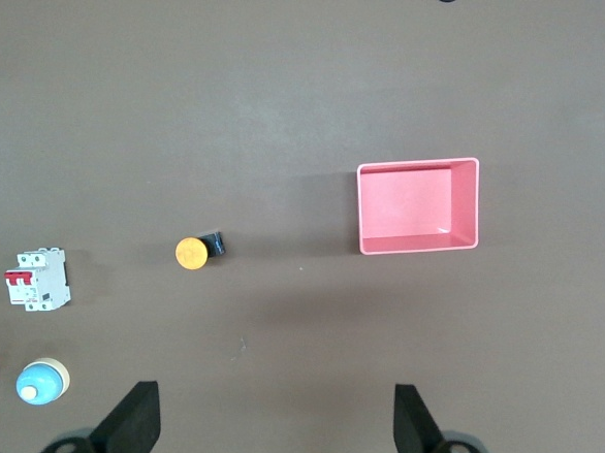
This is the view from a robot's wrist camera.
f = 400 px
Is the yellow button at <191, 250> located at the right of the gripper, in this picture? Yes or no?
no
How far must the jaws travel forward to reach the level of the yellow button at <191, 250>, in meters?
0.319 m forward.
